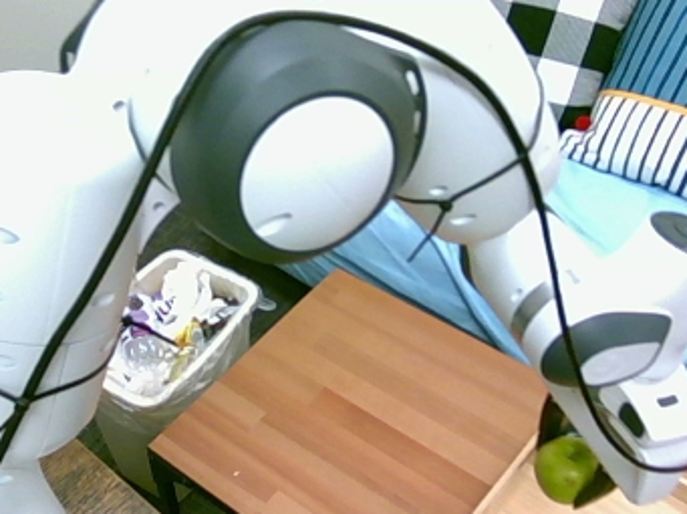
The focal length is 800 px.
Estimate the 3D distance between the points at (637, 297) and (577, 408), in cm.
21.2
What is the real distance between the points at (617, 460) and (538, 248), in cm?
23.7
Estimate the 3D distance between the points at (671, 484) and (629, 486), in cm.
3.6
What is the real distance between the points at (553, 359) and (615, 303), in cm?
6.4
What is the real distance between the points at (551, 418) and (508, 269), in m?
0.27
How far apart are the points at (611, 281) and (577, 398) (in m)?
0.21
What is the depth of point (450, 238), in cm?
50.5
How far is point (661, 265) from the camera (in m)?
0.62
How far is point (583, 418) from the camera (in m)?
0.80
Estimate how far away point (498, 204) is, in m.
0.47
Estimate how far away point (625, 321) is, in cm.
61.7
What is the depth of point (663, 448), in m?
0.70
